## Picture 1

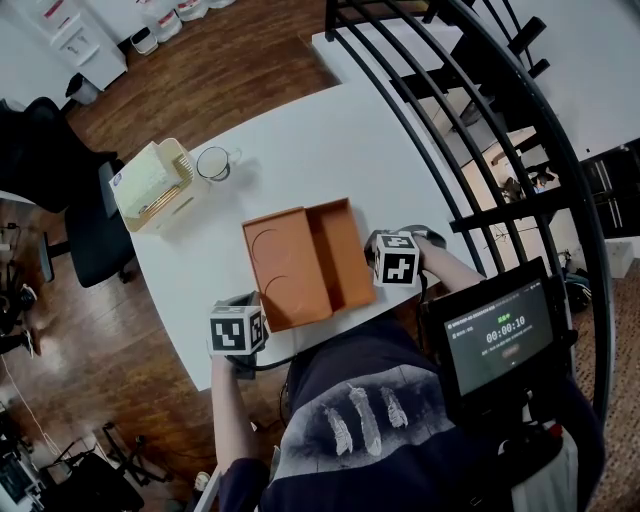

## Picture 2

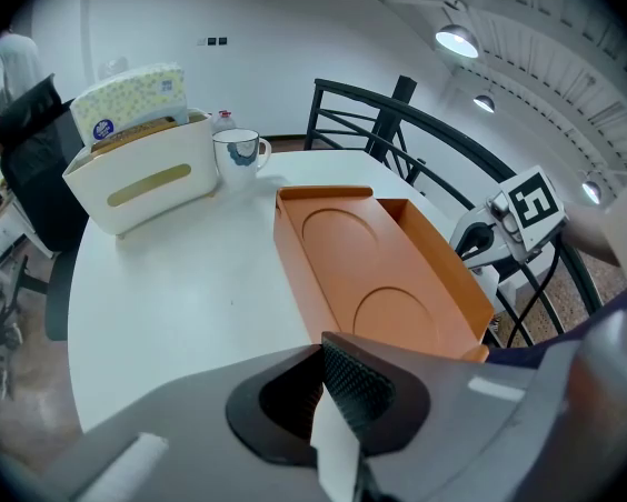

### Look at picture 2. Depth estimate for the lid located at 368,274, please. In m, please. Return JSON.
{"result_m": 0.140}

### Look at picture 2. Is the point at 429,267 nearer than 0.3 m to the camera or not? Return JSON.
{"result": true}

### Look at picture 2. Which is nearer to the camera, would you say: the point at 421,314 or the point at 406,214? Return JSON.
{"result": "point at 421,314"}

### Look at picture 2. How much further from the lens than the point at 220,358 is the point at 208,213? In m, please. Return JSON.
{"result_m": 0.101}

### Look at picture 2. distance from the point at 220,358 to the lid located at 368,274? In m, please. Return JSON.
{"result_m": 0.159}

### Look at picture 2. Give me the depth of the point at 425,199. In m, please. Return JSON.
{"result_m": 0.433}

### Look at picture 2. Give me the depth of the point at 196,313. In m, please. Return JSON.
{"result_m": 0.149}

